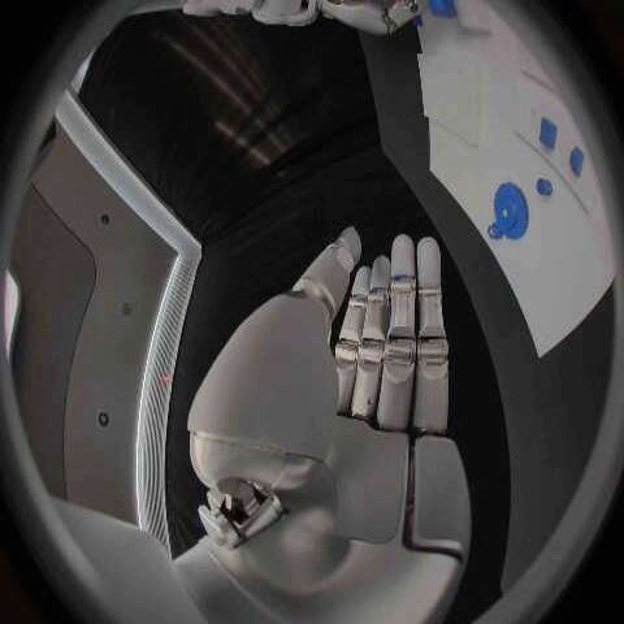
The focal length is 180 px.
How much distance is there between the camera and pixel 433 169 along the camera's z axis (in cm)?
30.4

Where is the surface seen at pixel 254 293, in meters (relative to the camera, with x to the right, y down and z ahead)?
(-0.313, -0.079, 0.896)

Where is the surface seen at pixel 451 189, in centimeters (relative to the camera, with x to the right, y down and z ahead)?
(28.4, -20.2, 26.1)

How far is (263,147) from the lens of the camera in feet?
3.38

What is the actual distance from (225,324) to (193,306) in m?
0.54

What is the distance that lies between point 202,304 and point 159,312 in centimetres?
36.5

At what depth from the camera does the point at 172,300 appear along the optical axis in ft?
3.70

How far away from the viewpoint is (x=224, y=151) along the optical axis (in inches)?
38.87

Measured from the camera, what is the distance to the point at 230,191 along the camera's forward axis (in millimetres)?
1251

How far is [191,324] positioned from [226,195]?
89.8cm

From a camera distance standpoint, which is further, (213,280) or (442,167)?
(213,280)

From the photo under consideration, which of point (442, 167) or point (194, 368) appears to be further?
point (194, 368)

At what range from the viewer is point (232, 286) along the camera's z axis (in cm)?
101.2

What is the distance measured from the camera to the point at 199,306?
115.0 cm

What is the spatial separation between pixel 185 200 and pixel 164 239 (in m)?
0.34

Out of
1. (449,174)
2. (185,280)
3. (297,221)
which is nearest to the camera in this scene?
(449,174)

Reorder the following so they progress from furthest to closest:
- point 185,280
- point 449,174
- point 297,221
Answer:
point 185,280 → point 297,221 → point 449,174

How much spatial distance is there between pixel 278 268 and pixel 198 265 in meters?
1.04

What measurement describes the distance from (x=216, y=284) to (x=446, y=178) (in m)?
1.28

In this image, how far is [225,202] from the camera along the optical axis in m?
1.31

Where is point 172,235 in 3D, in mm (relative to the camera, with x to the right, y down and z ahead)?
(-1211, -521, 1170)

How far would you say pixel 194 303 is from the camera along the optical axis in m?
1.21
